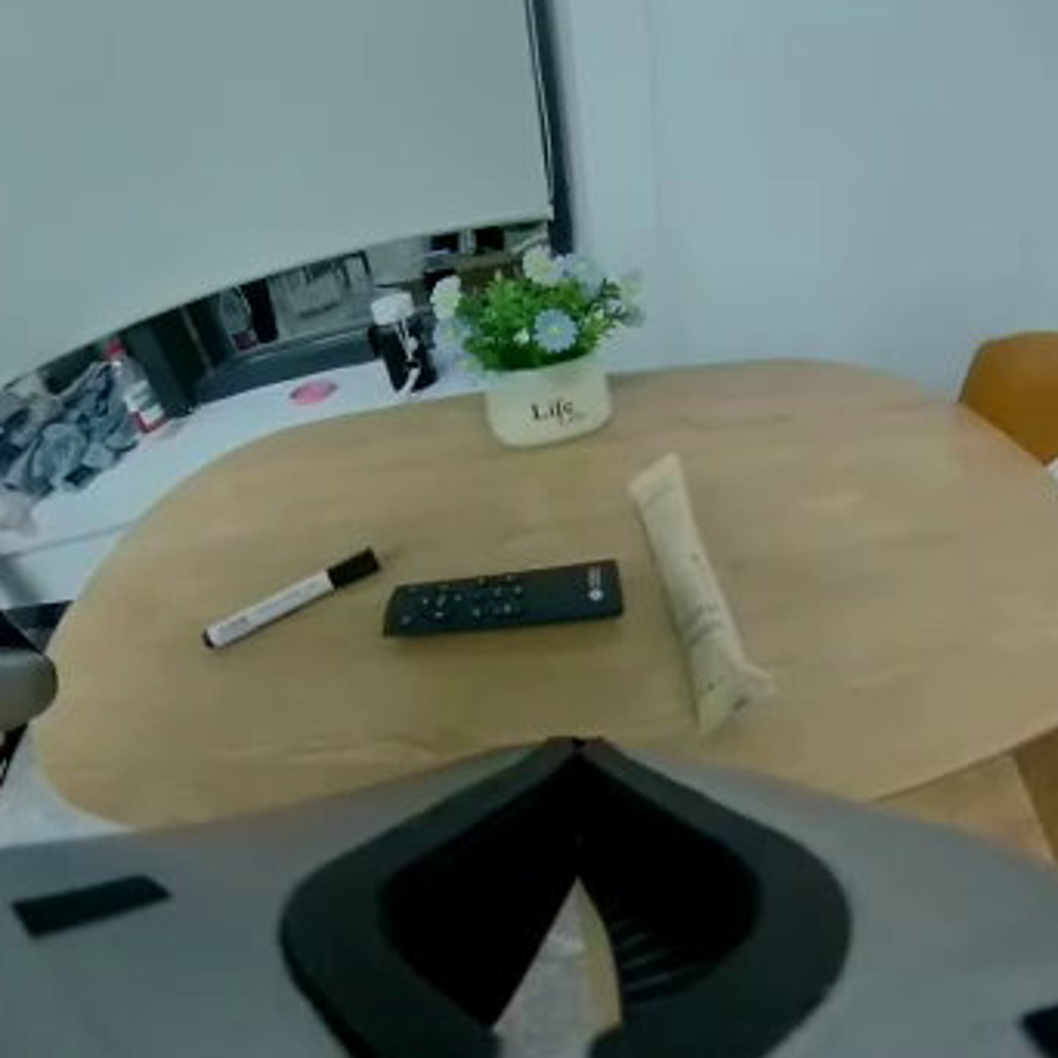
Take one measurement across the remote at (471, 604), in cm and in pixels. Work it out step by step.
Physical size ≈ 15.0 cm
Endpoints: (385, 614), (619, 588)
Size in pixels = √((619 - 385)² + (614 - 588)²) = 235 px
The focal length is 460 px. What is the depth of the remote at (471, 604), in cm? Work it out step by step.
Distance from the camera = focal length × physical size / size in pixels = 460 × 15.0 / 235 = 29.4 cm
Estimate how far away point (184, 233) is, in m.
0.611
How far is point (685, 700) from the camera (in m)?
0.237
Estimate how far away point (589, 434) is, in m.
0.457
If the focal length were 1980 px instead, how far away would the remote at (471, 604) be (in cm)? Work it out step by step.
Distance from the camera = focal length × physical size / size in pixels = 1980 × 15.0 / 235 = 126.4 cm
